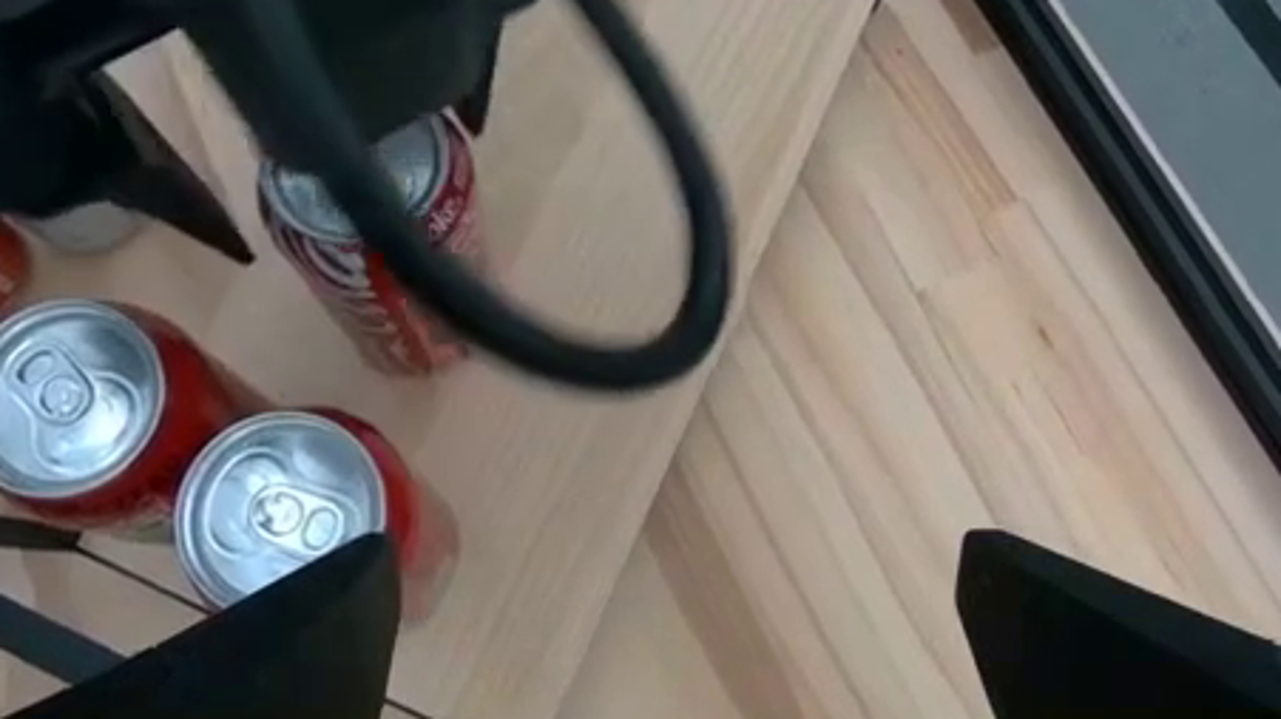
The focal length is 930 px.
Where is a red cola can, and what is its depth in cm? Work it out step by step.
Pixel: (95, 402)
Opposite edges: (26, 506), (164, 319)
Size in the image = sqrt((164 - 26)**2 + (506 - 319)**2) = 232 px
Physical size ~ 6.1 cm
Distance = focal length * physical size / size in the image = 930 * 6.1 / 232 = 24.5 cm
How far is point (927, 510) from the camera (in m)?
0.413
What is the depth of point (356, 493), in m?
0.242
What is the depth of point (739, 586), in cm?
40.3
